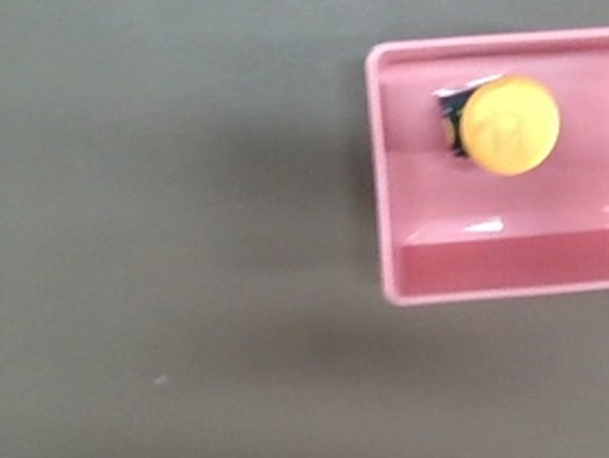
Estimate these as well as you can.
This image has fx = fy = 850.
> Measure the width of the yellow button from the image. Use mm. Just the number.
40
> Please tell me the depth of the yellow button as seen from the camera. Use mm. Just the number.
338
